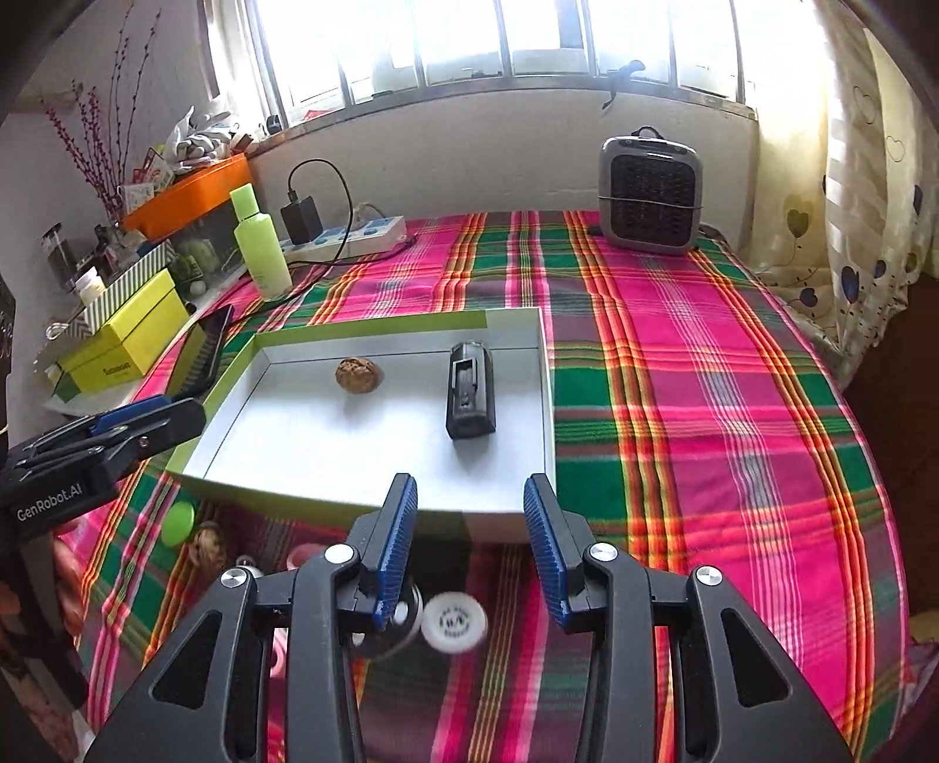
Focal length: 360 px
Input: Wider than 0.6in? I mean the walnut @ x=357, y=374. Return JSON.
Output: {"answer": true}
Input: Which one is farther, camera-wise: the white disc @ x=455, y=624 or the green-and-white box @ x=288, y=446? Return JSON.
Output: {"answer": "green-and-white box"}
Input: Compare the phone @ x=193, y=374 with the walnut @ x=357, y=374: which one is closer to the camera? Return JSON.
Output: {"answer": "walnut"}
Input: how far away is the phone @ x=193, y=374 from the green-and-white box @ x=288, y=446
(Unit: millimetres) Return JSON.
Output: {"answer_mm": 188}
